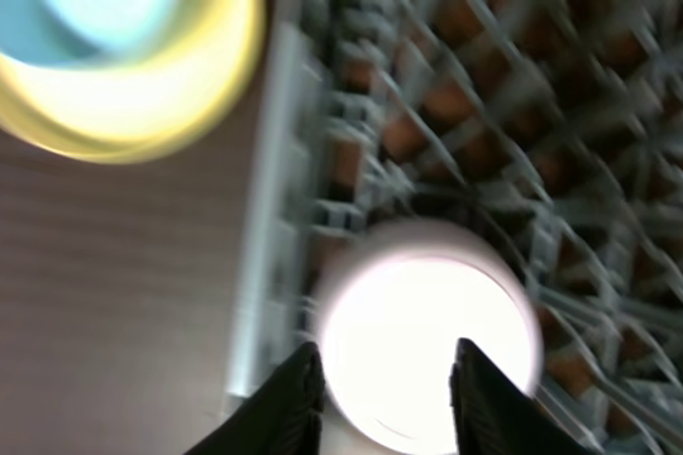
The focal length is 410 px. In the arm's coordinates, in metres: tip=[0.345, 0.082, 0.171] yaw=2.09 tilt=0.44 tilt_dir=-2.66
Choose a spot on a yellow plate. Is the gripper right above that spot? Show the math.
Yellow plate: pixel (111, 115)
Going straight down, the gripper lands at: (376, 306)
Offset right in the image ≈ -0.172 m
Offset up in the image ≈ 0.106 m
Image right, in the arm's axes = (cos(yaw), sin(yaw)) = (cos(2.09), sin(2.09)) = (-0.496, 0.868)
Image up, in the arm's axes = (-sin(yaw), cos(yaw)) = (-0.868, -0.496)
Move = offset right * image right + offset up * image up = -0.172 * (-0.496, 0.868) + 0.106 * (-0.868, -0.496) = (-0.007, -0.202) m
New position = tip + move = (0.345, 0.082) + (-0.007, -0.202) = (0.338, -0.120) m
Distance to move = sqrt((-0.007)^2 + (-0.202)^2) = 0.202 m
Lined up (within 0.02 m)? 0.202 >= 0.02, so no
